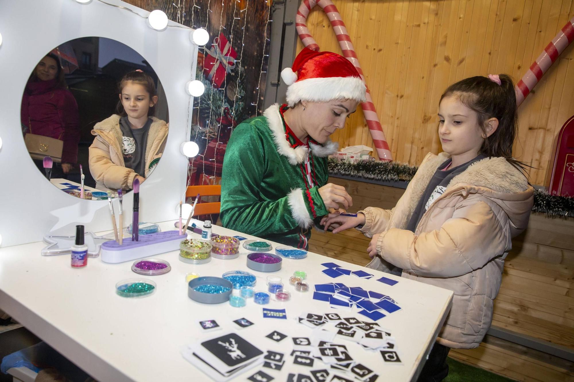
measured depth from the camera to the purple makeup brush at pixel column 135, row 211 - 1.104 m
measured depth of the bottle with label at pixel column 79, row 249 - 1.007 m
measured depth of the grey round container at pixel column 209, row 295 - 0.915 m
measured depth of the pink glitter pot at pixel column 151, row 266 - 1.045 m
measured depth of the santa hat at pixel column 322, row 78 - 1.489 m
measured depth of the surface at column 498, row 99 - 1.432 m
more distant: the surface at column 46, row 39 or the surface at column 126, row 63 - The surface at column 126, row 63
